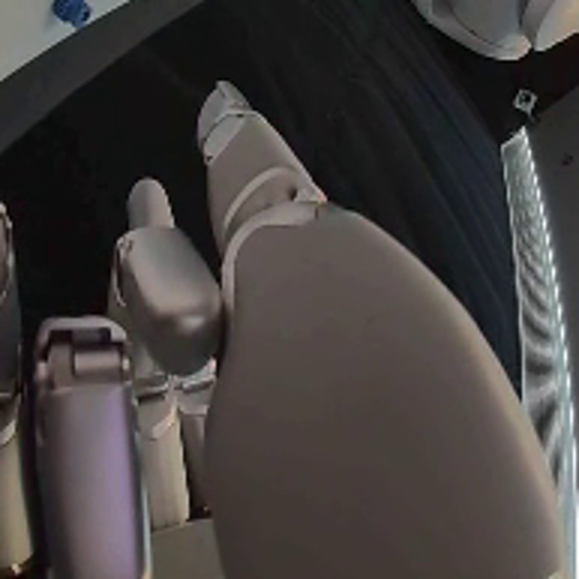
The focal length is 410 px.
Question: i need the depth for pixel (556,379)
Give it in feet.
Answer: roughly 4.4 feet

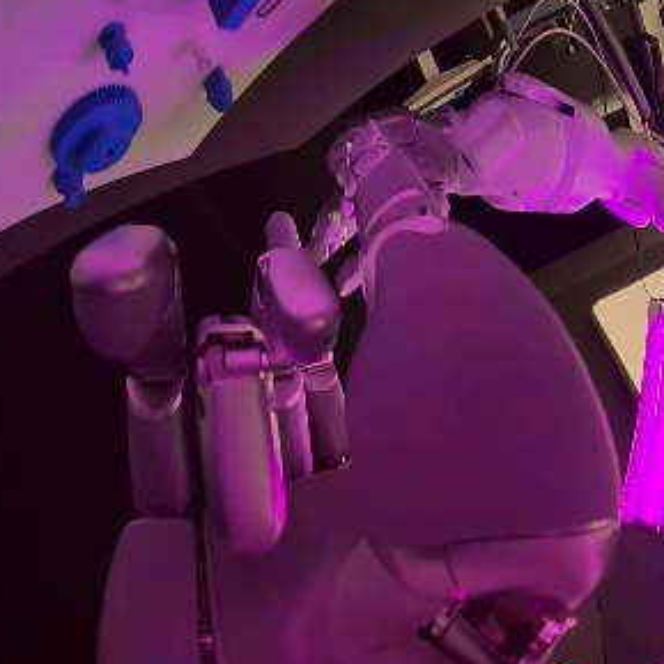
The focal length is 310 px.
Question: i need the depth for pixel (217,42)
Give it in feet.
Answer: roughly 0.5 feet

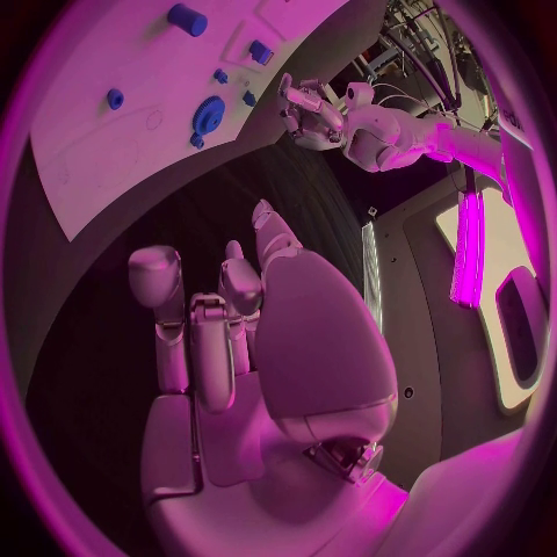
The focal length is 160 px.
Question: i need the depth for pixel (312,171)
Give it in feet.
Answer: roughly 5.2 feet

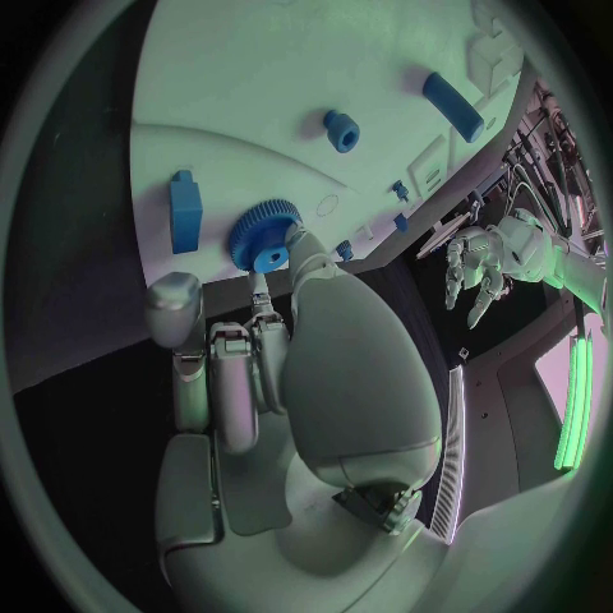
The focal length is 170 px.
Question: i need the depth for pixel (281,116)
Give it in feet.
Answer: roughly 0.2 feet

